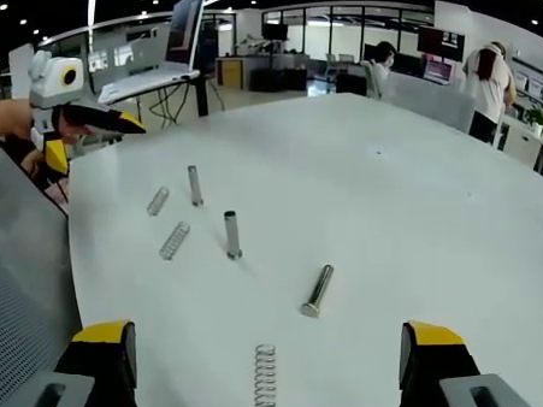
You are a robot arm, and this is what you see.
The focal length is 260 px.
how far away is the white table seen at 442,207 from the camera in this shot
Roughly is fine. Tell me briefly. Looks like 360 mm.
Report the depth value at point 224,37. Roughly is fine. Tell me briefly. Approximately 5066 mm.
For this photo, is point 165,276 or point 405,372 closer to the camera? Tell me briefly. Point 405,372, I think.
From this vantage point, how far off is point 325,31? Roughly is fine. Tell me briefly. That's 4924 mm.
